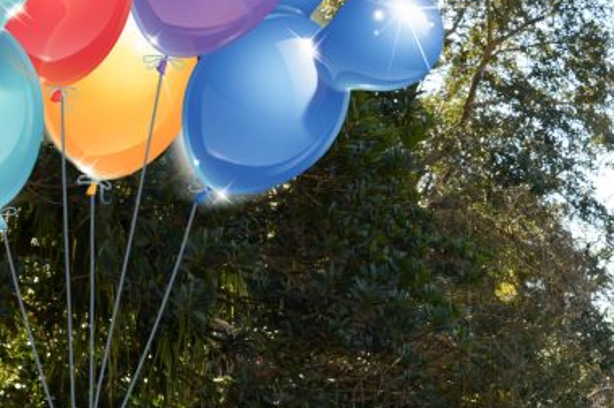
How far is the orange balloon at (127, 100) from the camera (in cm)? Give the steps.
Edge pixels: (68, 161), (194, 61)
Real span ≈ 30.1 cm
Apparent span = √((194 − 68)² + (161 − 61)²) = 161 px
Focal length ≈ 1450 px
Distance = focal length × real span / apparent span = 1450 × 30.1 / 161 = 271.1 cm
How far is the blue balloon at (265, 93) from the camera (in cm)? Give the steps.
Edge pixels: (198, 182), (346, 92)
Real span ≈ 30.5 cm
Apparent span = √((346 − 198)² + (182 − 92)²) = 173 px
Distance = focal length × real span / apparent span = 1450 × 30.5 / 173 = 255.6 cm
